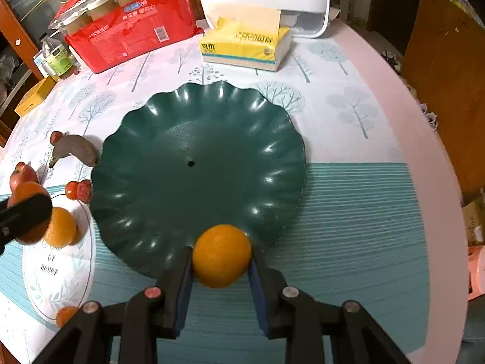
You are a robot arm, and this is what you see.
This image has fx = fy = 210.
From the camera's angle, does the yellow citrus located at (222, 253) head right if it's pushed at the small brown round fruit located at (84, 191)? -> no
Which half of the picture (left or right) would you mask so that the small brown round fruit located at (84, 191) disappears? -> left
A list sorted from nearest to farthest from the camera puts the yellow citrus before the small brown round fruit located at (84, 191). Is that order wrong or correct? -> correct
To crop the small brown round fruit located at (84, 191) out of the photo while keeping the yellow citrus, which edge should you trim from: bottom or top? -> top
In a camera frame with z pointing forward, is the z-offset from the small brown round fruit located at (84, 191) to the yellow citrus negative or positive? -> negative
